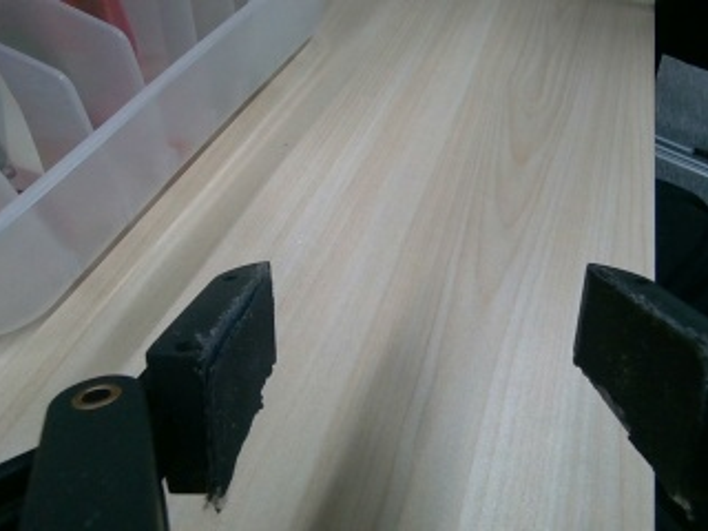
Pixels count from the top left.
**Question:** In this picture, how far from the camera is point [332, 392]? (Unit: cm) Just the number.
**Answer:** 15

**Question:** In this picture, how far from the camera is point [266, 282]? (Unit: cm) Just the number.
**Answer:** 10

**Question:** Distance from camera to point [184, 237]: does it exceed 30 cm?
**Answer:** No.

